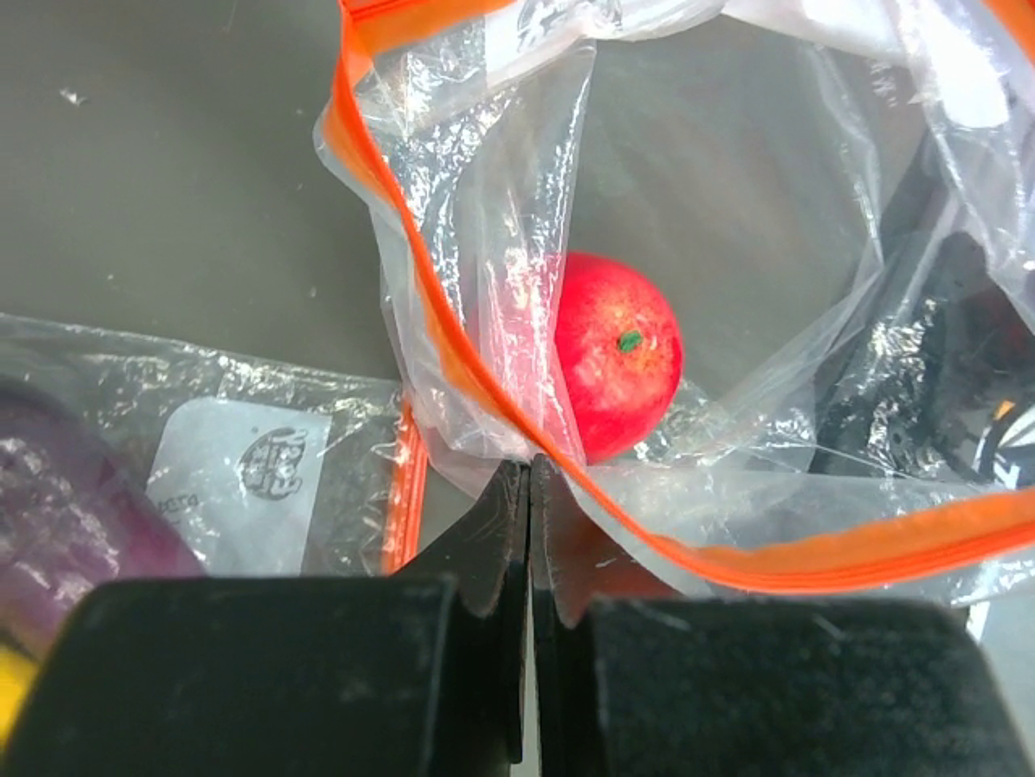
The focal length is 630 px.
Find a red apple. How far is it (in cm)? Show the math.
Pixel: (620, 347)
Endpoints: (594, 256), (643, 436)
Apparent size = sqrt((643 - 594)^2 + (436 - 256)^2) = 187 px
Actual size ≈ 6.3 cm
Depth = focal length * actual size / apparent size = 630 * 6.3 / 187 = 21.2 cm
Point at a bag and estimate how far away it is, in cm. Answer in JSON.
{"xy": [838, 193], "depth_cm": 37.2}
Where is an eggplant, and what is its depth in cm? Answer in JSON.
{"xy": [81, 526], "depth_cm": 16.4}
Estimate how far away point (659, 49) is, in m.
0.331
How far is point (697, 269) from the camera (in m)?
0.332
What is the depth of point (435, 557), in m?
0.087
